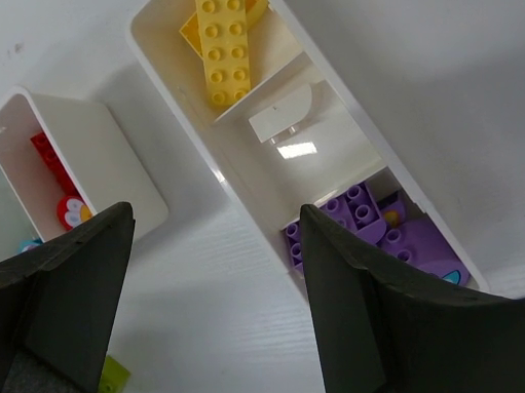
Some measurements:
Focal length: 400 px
Q: Relative to my gripper, is the lime green brick at (114, 377) on the left or the right?
A: From the hand's current position, the lime green brick at (114, 377) is to the left.
